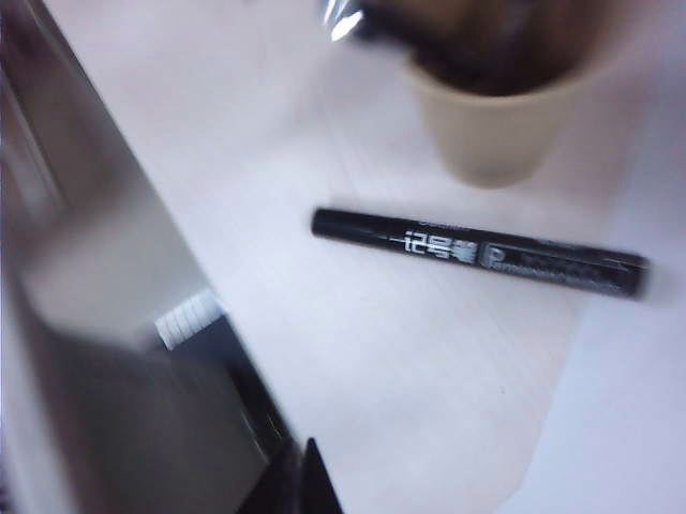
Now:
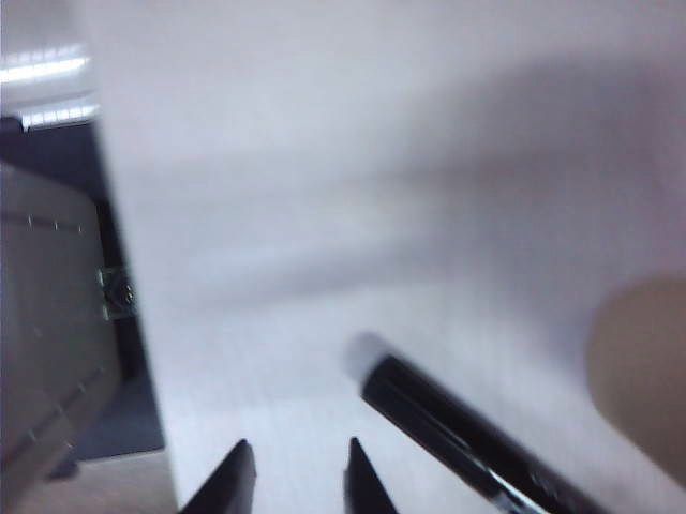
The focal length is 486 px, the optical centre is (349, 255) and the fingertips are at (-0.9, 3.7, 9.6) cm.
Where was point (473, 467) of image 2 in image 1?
[381, 240]
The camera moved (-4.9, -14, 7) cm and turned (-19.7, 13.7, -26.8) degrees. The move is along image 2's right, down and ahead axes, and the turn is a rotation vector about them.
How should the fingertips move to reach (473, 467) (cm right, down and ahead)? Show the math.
Same point in image 1: (381, 240)
Lens distortion: small
Corrected for the turn = (381, 240) rotated by (19.7, -13.7, 26.8) degrees = (310, 58)
Shift in y = 58 - 467 = -409 px
Pixels from centre = 58 - 255 = -197 px
Depth = (focal length · move down - pixels from centre · move ahead) / shift = (486 · (-14) - (-197) · 7) / (-409) = (-6804 - (-1379)) / (-409) = -5425 / (-409) = 13.3 cm
Right of the camera = (x - centre x) · depth / focal length = (473 - 349) · 13.3 / 486 = 3.4 cm
Down from the camera = (y - centre y) · depth / focal length = (467 - 255) · 13.3 / 486 = 5.8 cm
From the fingertips = (right, down, depth) - fingertips = (3.4, 5.8, 13.3) - (-0.9, 3.7, 9.6) = (4.3, 2.1, 3.7) cm
Between the fingers? no
